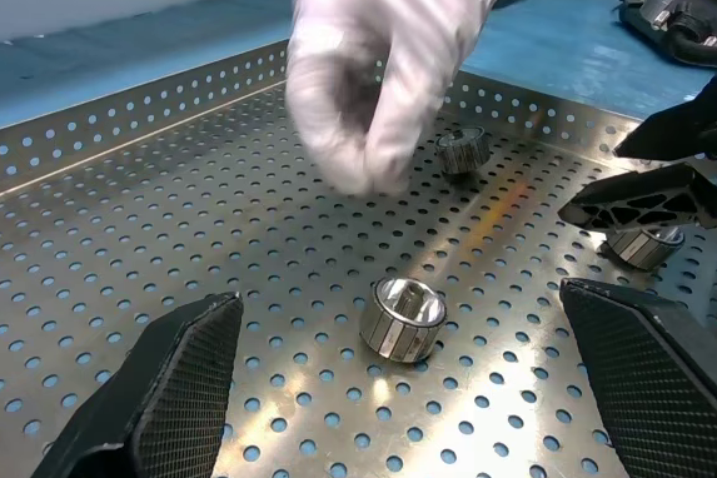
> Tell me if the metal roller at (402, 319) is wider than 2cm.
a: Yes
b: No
a: Yes
